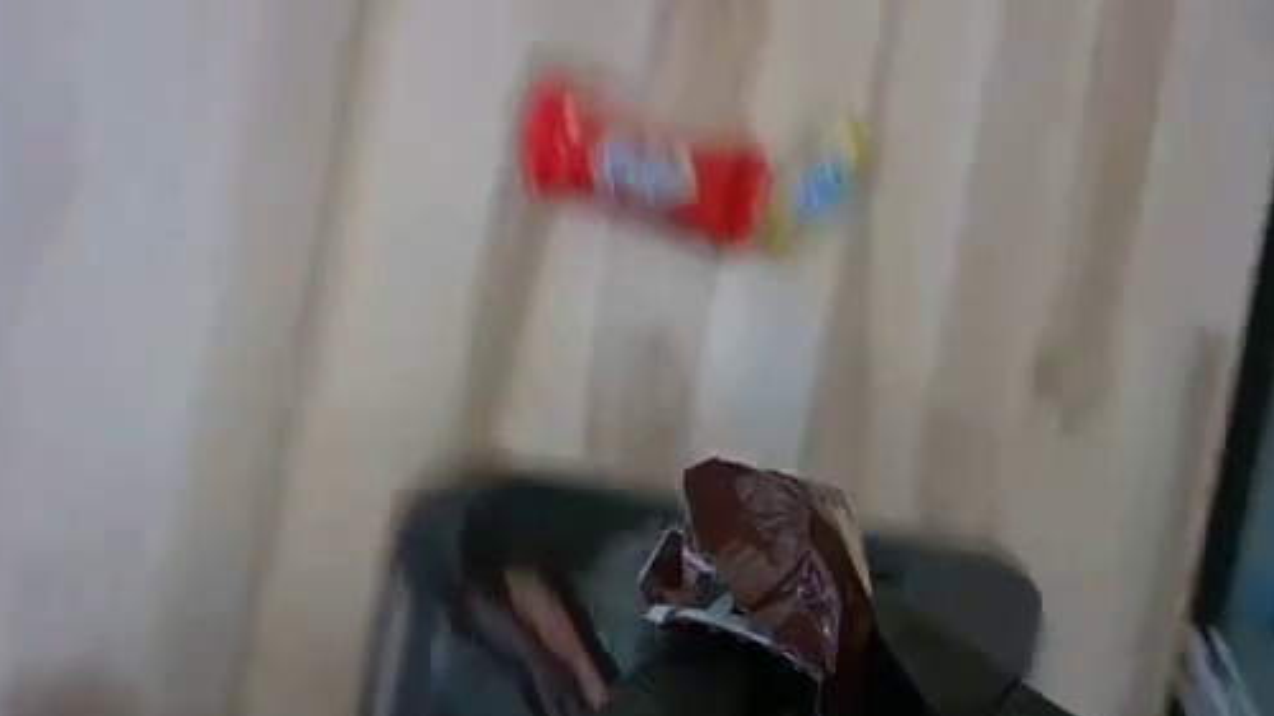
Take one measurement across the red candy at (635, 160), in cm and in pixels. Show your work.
Physical span ≈ 9.0 cm
Edge pixels: (523, 130), (769, 196)
Apparent span = sqrt((769 - 523)^2 + (196 - 130)^2) = 255 px
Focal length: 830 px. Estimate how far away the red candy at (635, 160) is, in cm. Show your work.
Distance from the camera = focal length * physical span / apparent span = 830 * 9.0 / 255 = 29.3 cm
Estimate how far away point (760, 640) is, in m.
0.086
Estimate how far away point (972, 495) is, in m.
0.337
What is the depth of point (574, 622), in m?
0.307
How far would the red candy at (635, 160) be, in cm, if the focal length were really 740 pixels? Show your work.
Distance from the camera = focal length * physical span / apparent span = 740 * 9.0 / 255 = 26.1 cm
